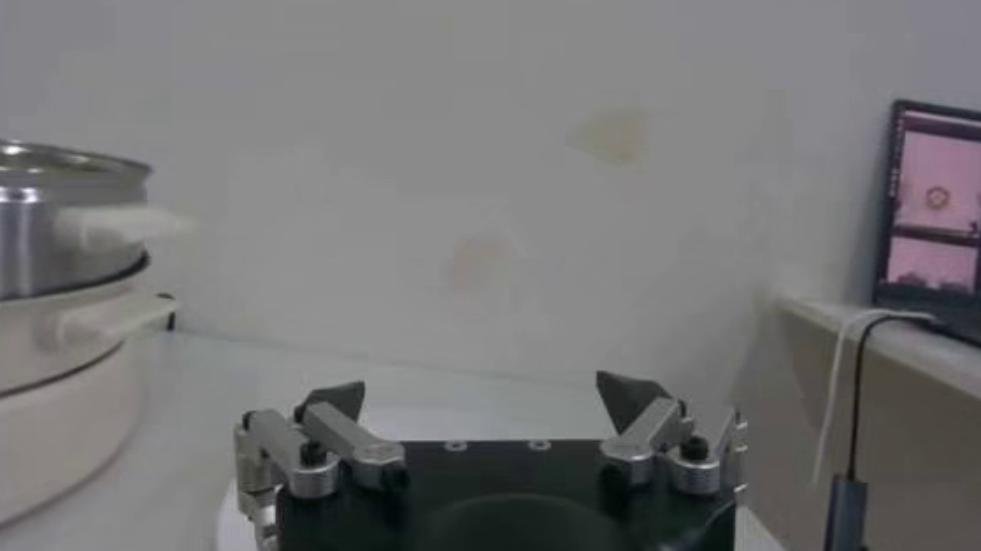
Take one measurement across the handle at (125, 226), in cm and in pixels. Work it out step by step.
True size ≈ 8.9 cm
Edge pixels: (57, 231), (192, 223)
Size in pixels = √((192 − 57)² + (231 − 223)²) = 135 px
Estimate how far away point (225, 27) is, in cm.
67.5
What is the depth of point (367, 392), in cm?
62.4
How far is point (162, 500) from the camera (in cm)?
40.3
